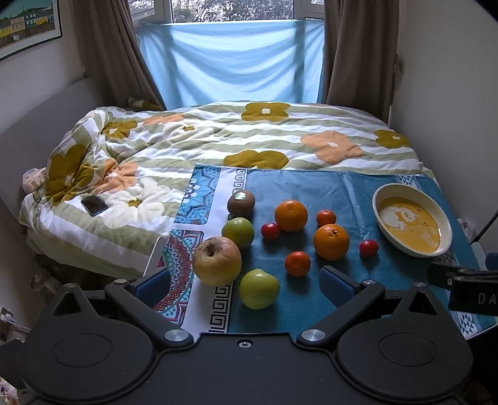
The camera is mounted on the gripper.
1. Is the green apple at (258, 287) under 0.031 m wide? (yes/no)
no
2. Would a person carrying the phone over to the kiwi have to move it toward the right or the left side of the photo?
right
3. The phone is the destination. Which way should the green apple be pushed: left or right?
left
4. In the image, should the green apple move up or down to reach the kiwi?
up
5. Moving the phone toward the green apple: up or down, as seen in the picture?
down
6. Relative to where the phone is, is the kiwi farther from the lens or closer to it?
closer
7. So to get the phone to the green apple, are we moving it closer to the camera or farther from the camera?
closer
